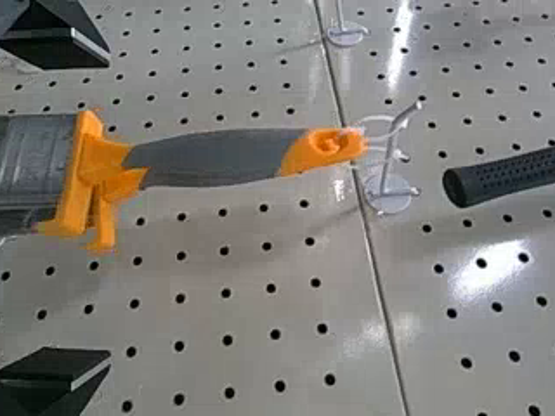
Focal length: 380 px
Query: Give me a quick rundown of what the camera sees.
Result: A tool with an orange and gray handle hangs from a metal hook on a light pegboard, with a black textured grip to the right and dark gripper fingers at the left edge.
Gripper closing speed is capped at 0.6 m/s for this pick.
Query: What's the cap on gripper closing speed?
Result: 0.6 m/s
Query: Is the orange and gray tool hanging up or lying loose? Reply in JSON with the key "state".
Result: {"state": "hanging"}
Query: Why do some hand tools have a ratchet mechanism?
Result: A ratchet lets the tool drive in one direction and swing back freely, so you don't have to reposition it each stroke.
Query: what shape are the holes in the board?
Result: The holes are round.
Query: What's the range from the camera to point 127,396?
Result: ~8.6 in.
